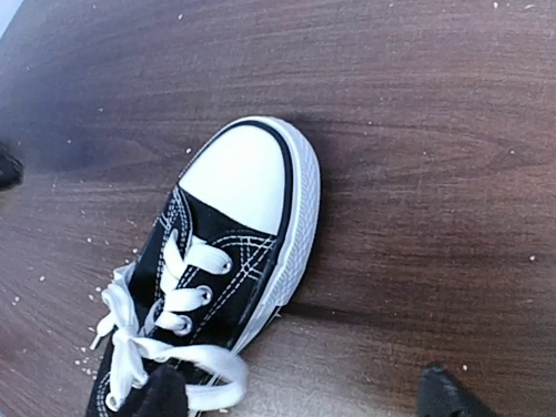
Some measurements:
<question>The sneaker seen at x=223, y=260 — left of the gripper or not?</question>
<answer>yes</answer>
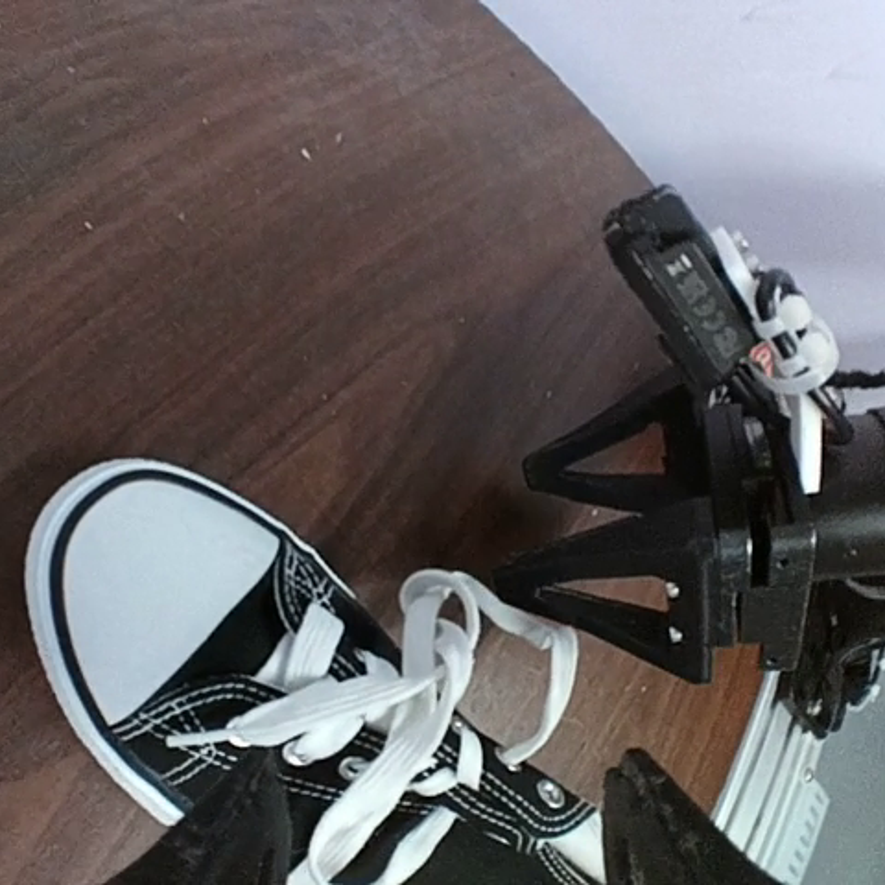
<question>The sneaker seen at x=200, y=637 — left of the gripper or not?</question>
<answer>yes</answer>
